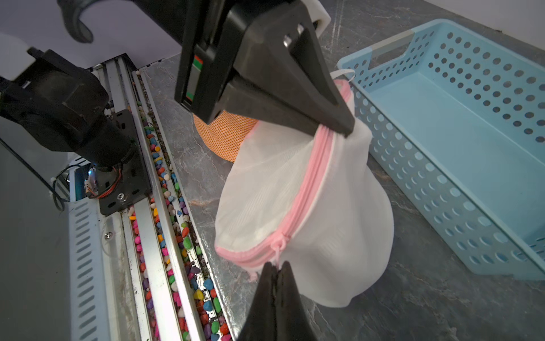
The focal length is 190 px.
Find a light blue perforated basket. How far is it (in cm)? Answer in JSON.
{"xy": [451, 104], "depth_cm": 32.2}
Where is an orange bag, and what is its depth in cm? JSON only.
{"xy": [222, 141], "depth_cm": 23.8}
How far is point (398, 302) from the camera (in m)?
0.208
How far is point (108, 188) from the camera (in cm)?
29.2
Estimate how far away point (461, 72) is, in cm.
30.6
